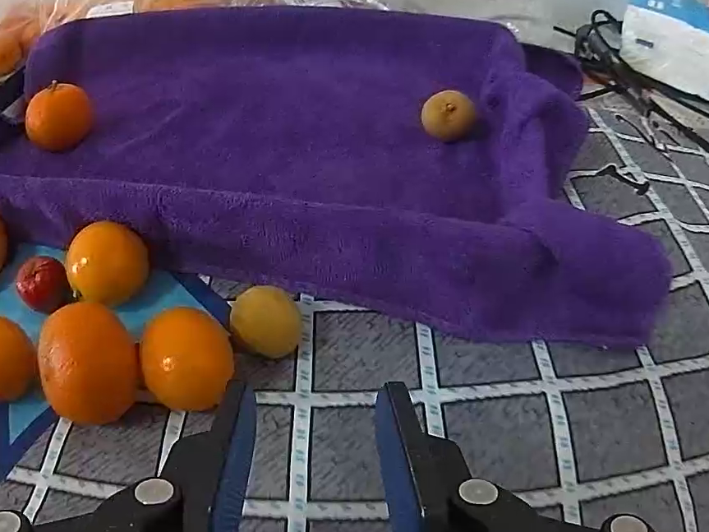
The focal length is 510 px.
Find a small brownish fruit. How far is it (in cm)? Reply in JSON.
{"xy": [448, 113], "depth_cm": 23.5}
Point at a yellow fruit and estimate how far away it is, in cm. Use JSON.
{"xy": [265, 321], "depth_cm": 16.7}
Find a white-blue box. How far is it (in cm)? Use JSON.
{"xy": [674, 35], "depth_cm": 28.8}
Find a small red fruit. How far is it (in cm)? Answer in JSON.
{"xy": [40, 280], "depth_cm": 18.6}
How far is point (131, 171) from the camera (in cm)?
24.8
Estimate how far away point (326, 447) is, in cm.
15.2
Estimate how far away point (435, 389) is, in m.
0.164
